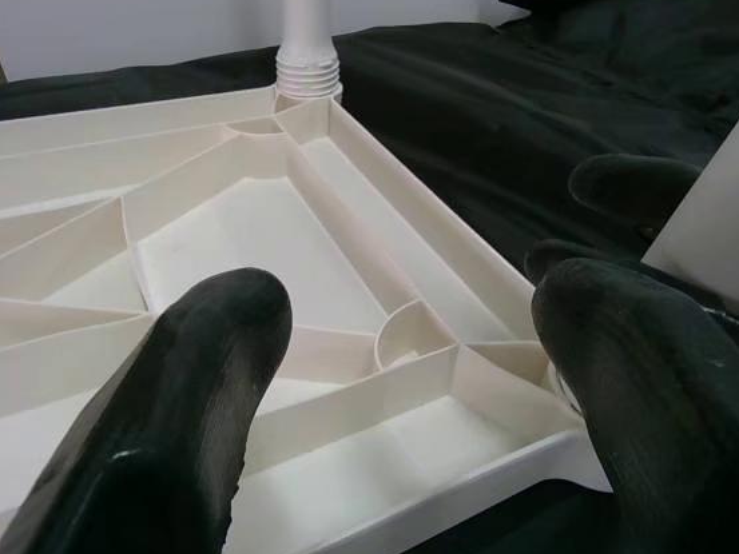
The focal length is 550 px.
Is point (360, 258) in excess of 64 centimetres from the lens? no
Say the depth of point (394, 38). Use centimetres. The depth is 60.2 centimetres.
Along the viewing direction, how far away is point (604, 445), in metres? It's roughly 0.081 metres from the lens.
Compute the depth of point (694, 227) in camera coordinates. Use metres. Depth: 0.161 metres.
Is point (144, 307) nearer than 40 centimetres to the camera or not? yes
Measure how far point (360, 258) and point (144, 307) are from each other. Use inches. Roughly 4.5 inches in a straight line.
